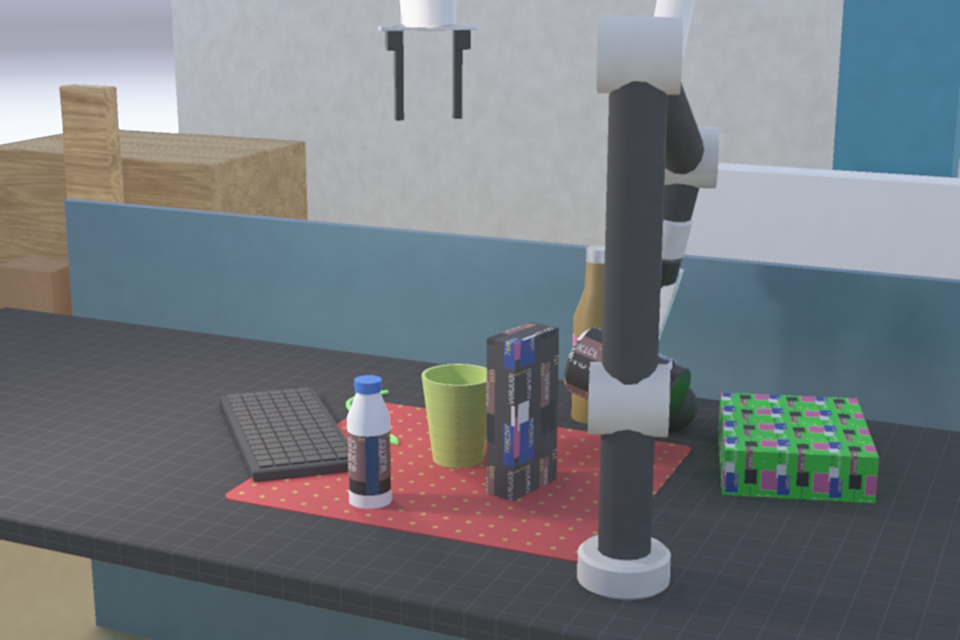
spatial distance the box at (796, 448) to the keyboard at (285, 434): 2 feet.
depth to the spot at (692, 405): 6 feet.
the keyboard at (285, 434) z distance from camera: 6 feet.
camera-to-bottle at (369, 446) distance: 5 feet.
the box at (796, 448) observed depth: 5 feet.
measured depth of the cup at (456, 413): 6 feet.
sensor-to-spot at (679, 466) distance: 6 feet.
